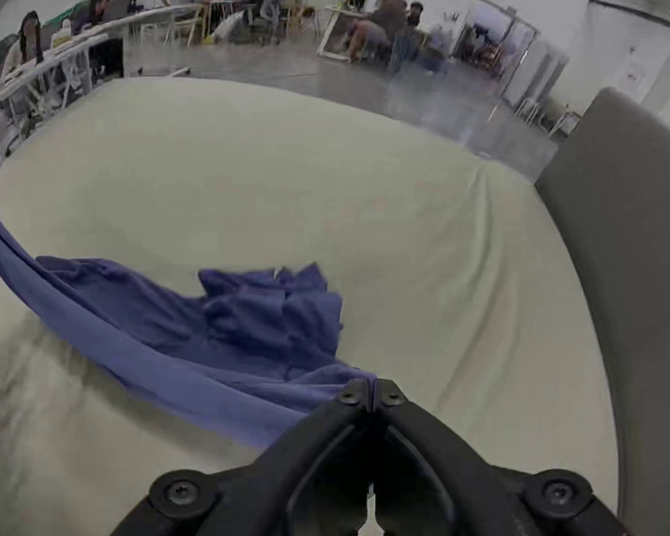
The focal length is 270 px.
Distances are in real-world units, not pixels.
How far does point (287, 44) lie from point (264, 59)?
1.239 m

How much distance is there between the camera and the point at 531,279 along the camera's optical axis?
48.3cm

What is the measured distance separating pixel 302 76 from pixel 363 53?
145.2cm

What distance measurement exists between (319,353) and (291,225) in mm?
228

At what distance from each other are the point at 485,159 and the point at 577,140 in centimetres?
35.2

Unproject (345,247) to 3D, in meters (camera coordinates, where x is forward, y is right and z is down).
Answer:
(0.440, 0.017, -0.033)

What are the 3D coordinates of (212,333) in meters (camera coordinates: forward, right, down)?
(0.301, -0.148, 0.078)

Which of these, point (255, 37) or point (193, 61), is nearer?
point (193, 61)

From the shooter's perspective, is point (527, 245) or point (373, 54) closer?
point (527, 245)

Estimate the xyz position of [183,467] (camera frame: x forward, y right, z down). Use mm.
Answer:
(220, -178, 221)

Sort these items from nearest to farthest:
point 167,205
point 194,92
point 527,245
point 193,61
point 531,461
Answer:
point 531,461 → point 167,205 → point 527,245 → point 194,92 → point 193,61

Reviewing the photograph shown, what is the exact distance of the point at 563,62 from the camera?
286.4 centimetres

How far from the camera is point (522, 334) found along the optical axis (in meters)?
0.397

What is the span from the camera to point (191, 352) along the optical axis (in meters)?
0.286

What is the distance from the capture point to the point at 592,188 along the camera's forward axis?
0.511 metres

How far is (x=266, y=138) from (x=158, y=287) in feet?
1.440

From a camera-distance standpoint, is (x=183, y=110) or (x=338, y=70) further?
(x=338, y=70)

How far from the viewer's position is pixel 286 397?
222mm

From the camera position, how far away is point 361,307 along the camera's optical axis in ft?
1.254

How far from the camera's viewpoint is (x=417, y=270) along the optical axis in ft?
1.445

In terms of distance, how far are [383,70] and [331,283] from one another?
13.547 feet

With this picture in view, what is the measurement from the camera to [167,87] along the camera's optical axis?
734mm

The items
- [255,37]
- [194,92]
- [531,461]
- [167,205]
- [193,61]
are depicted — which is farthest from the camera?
[255,37]
